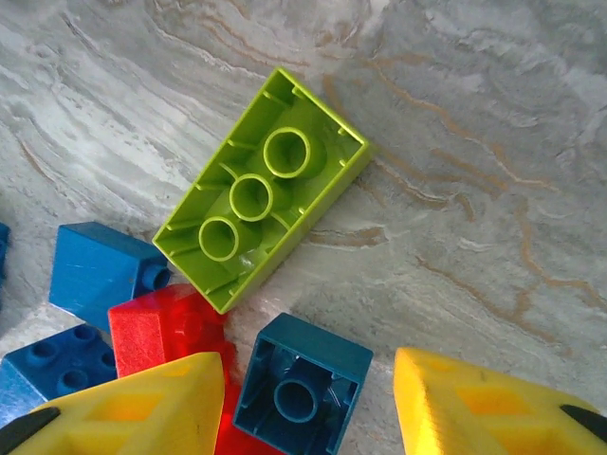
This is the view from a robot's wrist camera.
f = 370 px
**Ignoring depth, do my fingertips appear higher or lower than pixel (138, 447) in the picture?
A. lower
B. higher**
B

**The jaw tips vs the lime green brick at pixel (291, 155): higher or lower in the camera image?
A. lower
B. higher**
A

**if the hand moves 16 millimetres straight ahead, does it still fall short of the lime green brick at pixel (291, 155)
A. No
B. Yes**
B

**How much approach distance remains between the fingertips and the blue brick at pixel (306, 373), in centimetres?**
0.9 centimetres

